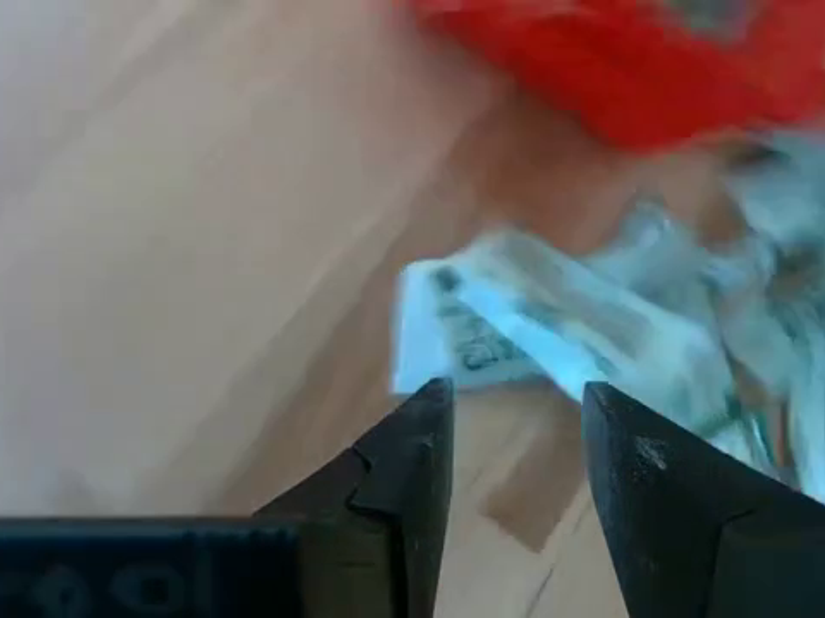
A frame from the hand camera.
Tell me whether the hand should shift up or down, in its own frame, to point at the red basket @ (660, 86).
up
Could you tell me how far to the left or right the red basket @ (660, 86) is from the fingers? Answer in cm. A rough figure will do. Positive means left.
-4
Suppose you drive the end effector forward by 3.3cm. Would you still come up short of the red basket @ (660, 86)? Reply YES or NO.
YES
